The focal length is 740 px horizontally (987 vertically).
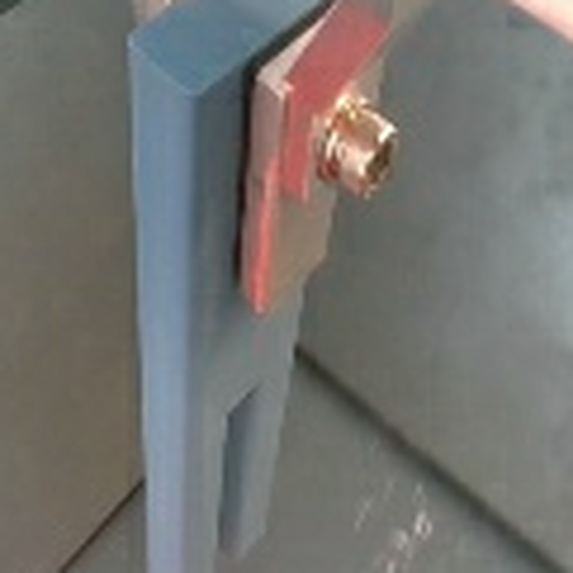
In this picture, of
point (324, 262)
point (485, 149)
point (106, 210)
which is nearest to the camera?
point (106, 210)

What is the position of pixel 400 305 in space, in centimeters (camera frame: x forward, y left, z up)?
(46.7, -6.8, -0.9)

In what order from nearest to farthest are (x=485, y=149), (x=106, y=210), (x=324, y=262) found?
(x=106, y=210)
(x=485, y=149)
(x=324, y=262)

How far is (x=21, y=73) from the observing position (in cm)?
39.9

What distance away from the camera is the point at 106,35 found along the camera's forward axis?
17.07 inches

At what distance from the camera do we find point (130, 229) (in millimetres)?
435

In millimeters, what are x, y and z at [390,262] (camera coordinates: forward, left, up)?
(472, -63, 10)

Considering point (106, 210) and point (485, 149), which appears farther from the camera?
point (485, 149)

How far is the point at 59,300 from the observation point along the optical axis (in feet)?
1.324

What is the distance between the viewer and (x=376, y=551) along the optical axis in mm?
427

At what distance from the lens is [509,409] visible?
1.436 feet

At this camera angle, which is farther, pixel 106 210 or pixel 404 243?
pixel 404 243

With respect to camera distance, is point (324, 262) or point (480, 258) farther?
point (324, 262)

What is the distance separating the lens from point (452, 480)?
1.466ft

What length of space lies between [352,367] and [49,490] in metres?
0.196

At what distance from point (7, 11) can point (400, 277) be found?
0.255 m

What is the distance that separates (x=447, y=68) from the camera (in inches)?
18.56

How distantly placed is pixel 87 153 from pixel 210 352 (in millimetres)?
288

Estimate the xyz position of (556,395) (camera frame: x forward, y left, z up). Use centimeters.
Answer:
(42.9, -14.8, -4.6)

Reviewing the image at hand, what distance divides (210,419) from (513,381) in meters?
0.303

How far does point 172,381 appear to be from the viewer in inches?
6.31

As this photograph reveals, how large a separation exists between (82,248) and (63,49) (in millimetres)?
85
